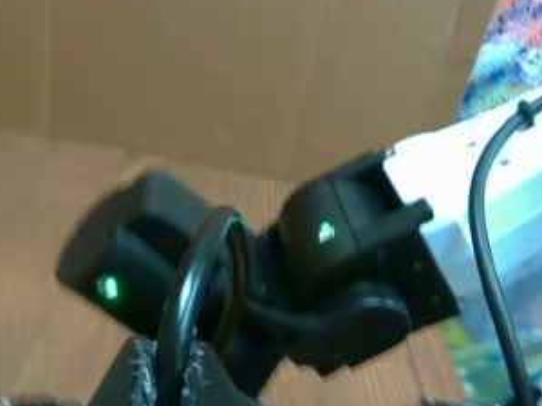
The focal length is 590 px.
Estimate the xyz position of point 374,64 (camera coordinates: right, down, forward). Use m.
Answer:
(0.140, -0.193, 0.828)

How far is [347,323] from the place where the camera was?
0.26 meters

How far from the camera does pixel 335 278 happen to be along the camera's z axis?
26.2 centimetres

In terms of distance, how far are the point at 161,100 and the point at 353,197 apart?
2.034ft

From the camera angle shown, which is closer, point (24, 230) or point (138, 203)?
point (138, 203)

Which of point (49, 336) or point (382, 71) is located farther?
point (382, 71)

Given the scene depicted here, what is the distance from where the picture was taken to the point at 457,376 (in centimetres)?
66.2

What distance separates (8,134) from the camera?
0.87m

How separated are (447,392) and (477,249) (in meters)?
0.43

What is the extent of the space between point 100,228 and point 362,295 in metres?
0.12

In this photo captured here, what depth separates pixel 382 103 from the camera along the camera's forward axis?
0.86 m

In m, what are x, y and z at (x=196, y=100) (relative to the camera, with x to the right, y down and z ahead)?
(-0.111, -0.152, 0.852)

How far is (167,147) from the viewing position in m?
0.89

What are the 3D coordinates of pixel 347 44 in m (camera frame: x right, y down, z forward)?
(0.102, -0.217, 0.811)

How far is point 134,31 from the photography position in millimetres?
795

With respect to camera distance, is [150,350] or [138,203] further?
[138,203]

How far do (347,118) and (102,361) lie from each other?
1.637 feet

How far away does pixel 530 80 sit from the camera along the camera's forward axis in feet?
2.82

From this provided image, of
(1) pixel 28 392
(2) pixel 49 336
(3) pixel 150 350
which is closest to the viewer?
(3) pixel 150 350

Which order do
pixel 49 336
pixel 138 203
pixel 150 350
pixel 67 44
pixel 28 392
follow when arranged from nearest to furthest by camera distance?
pixel 150 350
pixel 138 203
pixel 28 392
pixel 49 336
pixel 67 44

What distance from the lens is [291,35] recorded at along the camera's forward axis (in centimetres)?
80.3

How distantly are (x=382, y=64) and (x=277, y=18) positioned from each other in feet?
0.52

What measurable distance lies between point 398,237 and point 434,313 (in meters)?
0.04
